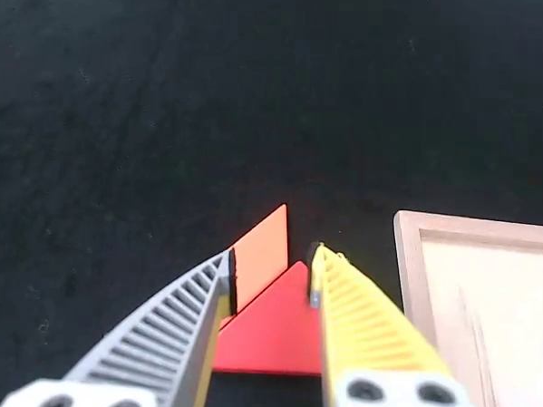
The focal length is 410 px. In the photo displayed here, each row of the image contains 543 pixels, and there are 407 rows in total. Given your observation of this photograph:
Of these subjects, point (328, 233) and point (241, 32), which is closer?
point (328, 233)

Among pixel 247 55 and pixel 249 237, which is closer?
pixel 249 237

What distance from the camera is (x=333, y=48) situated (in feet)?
0.961

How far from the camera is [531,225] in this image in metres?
0.227

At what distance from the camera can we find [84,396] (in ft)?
0.229

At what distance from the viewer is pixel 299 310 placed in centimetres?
18.5

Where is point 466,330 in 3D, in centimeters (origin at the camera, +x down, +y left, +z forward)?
(5.9, -9.0, 19.6)

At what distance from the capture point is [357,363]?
0.285 feet

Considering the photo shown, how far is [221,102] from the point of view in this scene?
10.00 inches

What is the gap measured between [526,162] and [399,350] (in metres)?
0.219

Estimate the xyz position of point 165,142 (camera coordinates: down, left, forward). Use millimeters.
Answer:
(-35, 61, 234)

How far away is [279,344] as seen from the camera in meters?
0.177

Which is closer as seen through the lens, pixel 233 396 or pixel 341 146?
pixel 233 396

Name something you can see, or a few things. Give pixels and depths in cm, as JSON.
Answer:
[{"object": "red triangle", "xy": [271, 331], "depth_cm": 17.9}, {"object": "tray", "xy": [410, 254], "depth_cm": 20.7}]

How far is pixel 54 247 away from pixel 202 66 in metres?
0.145

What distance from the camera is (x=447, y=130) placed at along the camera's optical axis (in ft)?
0.867

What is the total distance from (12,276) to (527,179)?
282 mm

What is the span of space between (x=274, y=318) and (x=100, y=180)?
117mm
